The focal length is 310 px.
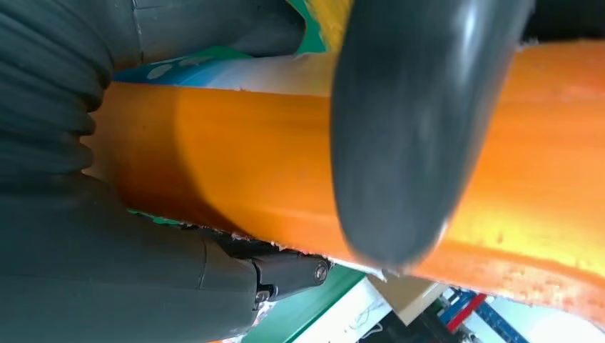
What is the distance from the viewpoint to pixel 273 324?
613 mm

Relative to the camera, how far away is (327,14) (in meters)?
0.288

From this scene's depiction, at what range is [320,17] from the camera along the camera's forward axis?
287 mm
